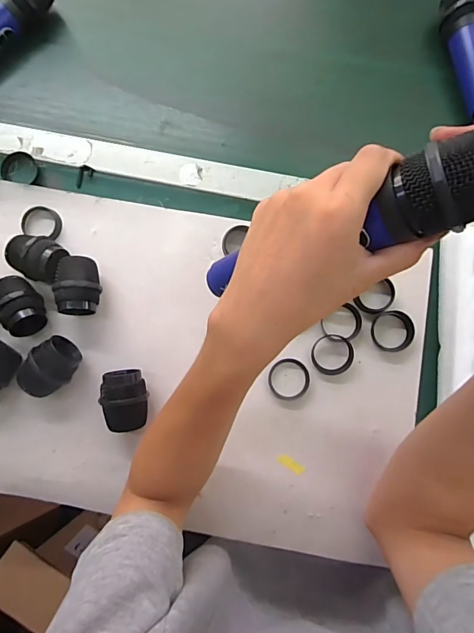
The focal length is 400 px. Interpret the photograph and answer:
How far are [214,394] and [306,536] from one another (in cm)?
24.8

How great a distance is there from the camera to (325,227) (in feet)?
0.692

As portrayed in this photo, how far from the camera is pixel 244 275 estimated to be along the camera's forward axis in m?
0.240

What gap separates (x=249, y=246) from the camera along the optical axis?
24.2 cm

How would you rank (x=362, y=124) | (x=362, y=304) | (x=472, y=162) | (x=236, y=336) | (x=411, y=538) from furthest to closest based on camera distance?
(x=362, y=124)
(x=362, y=304)
(x=411, y=538)
(x=236, y=336)
(x=472, y=162)

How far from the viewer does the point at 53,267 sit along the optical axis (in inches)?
16.75

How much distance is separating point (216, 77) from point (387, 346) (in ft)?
1.315

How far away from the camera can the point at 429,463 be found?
1.049 ft

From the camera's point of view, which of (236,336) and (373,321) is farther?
(373,321)

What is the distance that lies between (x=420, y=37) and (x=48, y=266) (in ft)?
1.843

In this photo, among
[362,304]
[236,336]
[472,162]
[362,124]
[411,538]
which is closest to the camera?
[472,162]

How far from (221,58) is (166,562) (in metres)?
0.573

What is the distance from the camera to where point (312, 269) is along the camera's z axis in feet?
0.725

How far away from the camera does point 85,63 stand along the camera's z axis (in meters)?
0.525

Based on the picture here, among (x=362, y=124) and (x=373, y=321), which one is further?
(x=362, y=124)

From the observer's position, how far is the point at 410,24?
55.0 centimetres

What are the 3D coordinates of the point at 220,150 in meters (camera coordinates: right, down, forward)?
(-0.020, -0.203, 0.494)

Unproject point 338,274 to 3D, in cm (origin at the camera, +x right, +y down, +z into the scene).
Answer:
(5.7, -2.3, 22.5)

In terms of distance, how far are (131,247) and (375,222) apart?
1.030ft

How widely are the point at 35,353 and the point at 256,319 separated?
0.918 ft

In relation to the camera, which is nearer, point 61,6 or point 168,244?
point 168,244

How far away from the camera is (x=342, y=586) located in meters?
0.478

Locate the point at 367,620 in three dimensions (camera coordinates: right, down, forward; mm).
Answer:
(140, 327, 434)
